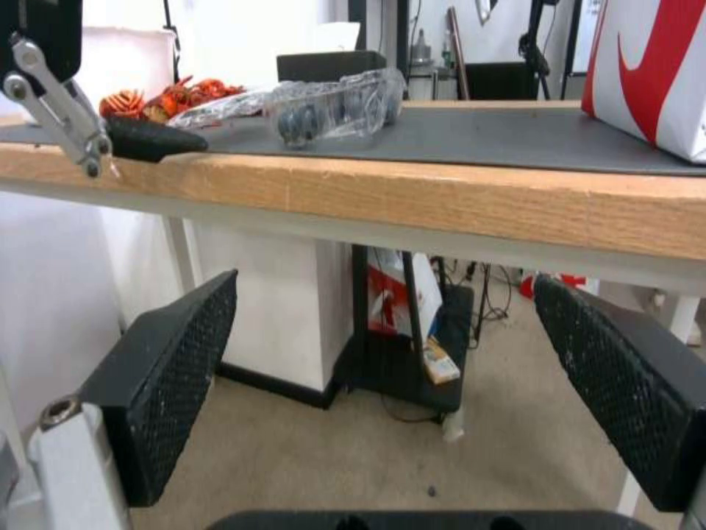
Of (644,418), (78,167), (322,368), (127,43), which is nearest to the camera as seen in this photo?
(644,418)

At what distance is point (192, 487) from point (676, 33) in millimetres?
1159

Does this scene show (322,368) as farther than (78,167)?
Yes

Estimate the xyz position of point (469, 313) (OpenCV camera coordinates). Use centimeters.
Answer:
(48.6, 13.7, 149.2)

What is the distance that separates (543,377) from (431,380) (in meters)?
0.457

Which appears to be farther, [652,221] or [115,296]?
[115,296]

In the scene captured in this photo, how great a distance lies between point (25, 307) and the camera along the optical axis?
1204 millimetres

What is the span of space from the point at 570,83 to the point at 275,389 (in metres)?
2.195

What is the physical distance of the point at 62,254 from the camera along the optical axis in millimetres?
1283

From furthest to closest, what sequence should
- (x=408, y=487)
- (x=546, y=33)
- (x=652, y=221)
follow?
(x=546, y=33), (x=408, y=487), (x=652, y=221)

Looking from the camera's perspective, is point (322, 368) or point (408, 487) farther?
point (322, 368)

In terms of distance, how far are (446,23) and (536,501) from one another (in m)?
2.294

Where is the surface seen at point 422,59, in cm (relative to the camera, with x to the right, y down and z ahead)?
(35.3, -80.6, 181.1)

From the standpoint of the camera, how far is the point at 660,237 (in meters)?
0.158

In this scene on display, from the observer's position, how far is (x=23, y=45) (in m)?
0.188

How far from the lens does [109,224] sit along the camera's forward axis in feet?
4.586

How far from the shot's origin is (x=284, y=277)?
1.116m

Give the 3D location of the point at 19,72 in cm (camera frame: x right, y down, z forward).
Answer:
(-18.4, -8.2, 19.5)

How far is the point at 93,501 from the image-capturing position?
0.058 m

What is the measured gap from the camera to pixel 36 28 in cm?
19.4

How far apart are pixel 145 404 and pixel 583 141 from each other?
29.7cm

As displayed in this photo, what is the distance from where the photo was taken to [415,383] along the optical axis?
1175mm

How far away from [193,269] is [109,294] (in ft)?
1.774
